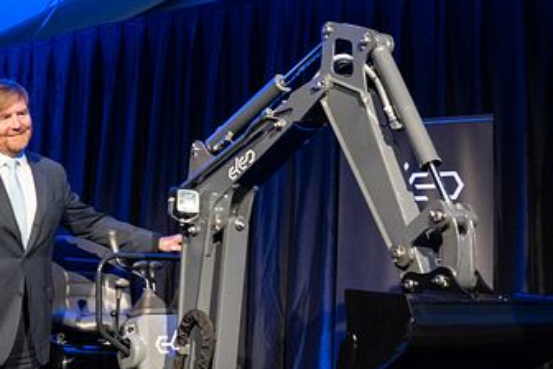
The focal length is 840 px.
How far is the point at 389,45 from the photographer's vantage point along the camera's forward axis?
2.51 m

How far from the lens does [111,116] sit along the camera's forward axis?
583cm

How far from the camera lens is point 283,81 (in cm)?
281

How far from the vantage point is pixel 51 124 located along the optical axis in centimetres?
607

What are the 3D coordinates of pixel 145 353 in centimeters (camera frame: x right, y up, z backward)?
(-49, -63, -309)

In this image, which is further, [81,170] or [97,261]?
[81,170]

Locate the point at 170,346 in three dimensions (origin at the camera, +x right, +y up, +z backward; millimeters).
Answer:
(-399, -609, -3104)

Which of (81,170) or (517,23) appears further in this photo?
(81,170)

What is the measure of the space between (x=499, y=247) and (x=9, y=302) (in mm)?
2731

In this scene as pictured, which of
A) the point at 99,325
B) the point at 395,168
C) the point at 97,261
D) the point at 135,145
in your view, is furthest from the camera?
the point at 135,145

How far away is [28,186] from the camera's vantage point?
10.5 feet

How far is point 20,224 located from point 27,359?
1.68 ft

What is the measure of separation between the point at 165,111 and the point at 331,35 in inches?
125

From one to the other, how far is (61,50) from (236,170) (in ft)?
11.9

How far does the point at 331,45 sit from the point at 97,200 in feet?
11.3

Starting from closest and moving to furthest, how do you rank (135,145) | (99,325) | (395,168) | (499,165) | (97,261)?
1. (395,168)
2. (99,325)
3. (97,261)
4. (499,165)
5. (135,145)

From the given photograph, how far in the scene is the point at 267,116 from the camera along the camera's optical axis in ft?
9.25

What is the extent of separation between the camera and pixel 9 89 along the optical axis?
3093mm

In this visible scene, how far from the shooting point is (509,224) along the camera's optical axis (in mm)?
4660

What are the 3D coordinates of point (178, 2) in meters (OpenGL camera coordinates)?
(-0.72, 1.33, -6.24)

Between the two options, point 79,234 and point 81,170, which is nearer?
point 79,234

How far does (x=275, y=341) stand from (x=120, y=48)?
2378 mm

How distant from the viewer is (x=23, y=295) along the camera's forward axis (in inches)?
121
